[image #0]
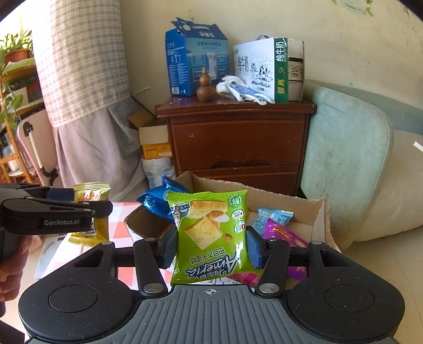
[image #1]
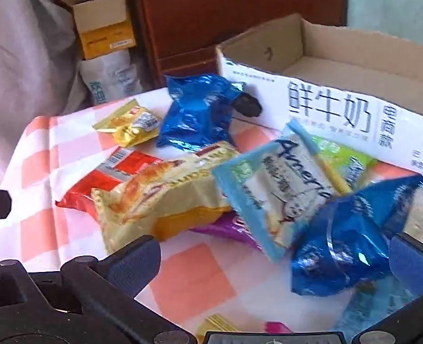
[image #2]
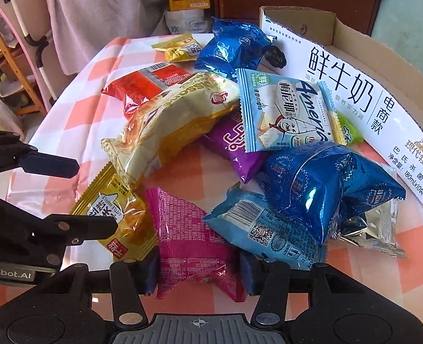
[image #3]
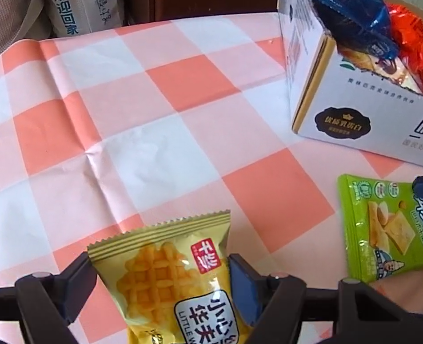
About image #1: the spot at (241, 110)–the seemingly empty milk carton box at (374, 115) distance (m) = 0.15
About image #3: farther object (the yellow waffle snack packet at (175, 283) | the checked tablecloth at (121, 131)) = checked tablecloth
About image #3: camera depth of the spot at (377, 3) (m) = 0.19
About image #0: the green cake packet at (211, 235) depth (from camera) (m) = 0.13
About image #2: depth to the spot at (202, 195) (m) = 0.19
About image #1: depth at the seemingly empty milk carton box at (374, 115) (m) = 0.27
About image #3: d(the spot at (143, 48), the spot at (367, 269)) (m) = 0.24
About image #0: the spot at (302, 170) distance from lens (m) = 0.66
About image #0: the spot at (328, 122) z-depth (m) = 0.46
